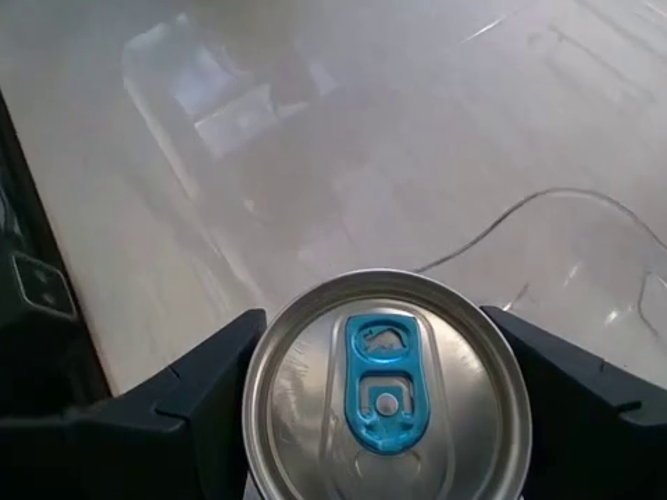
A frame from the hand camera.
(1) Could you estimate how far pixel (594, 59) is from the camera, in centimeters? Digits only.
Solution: 34.4
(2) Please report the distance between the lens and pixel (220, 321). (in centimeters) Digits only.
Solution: 29.9
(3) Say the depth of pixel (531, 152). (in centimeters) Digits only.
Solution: 31.9
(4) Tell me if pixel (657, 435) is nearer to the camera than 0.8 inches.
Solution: no
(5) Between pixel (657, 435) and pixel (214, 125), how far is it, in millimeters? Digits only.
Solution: 362
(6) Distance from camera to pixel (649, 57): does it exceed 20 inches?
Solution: no
